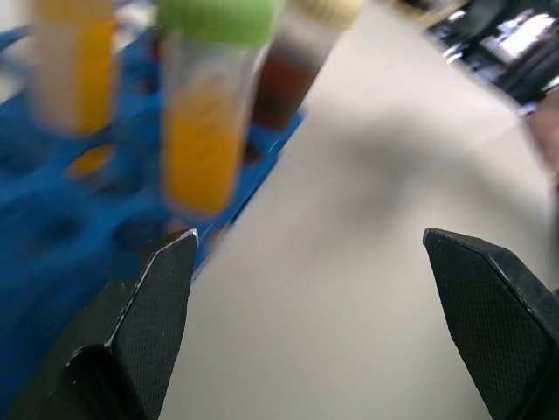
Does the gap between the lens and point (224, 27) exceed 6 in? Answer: no
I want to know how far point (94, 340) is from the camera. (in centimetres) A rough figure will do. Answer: 6 cm.
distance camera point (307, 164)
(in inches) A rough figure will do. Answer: Roughly 10 in.
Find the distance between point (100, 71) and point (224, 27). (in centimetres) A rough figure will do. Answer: Somewhere around 7 cm.
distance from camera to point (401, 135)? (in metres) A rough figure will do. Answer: 0.35 m, roughly.
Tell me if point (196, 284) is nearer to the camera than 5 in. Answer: no
